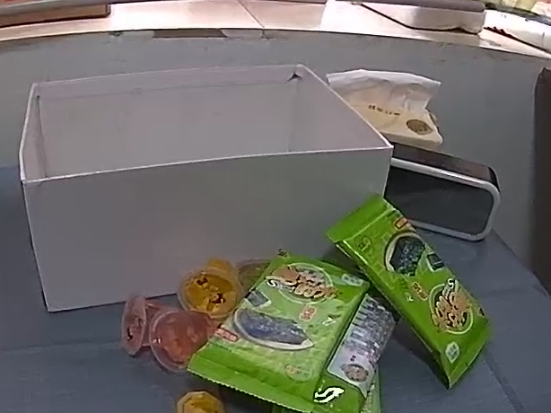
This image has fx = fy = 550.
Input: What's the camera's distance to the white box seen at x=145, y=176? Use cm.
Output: 37.1 cm from the camera.
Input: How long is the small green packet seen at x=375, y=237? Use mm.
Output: Best guess, 150 mm.
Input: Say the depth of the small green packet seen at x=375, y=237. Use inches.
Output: About 16.3 in.
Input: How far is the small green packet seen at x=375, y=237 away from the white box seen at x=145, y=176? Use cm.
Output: Best guess: 17.6 cm.
